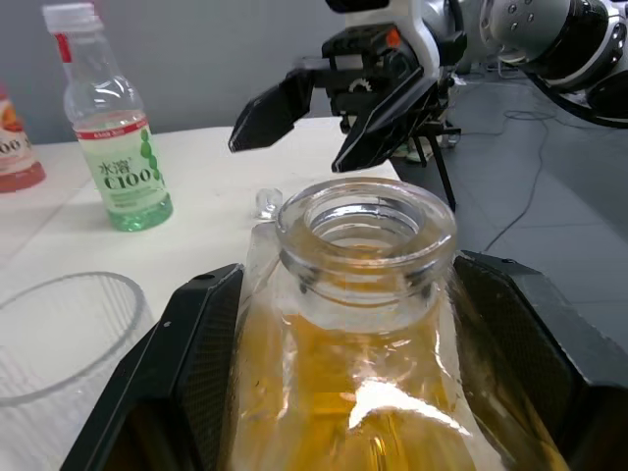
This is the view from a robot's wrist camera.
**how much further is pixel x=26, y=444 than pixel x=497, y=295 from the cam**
Roughly 5.3 centimeters

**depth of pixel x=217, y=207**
Roughly 41.2 centimeters

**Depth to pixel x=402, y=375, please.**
Roughly 7.3 centimeters

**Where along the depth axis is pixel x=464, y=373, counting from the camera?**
Roughly 7.5 centimeters

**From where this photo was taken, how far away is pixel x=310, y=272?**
Roughly 8.1 centimeters

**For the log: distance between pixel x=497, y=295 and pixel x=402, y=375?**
Roughly 2.5 centimeters

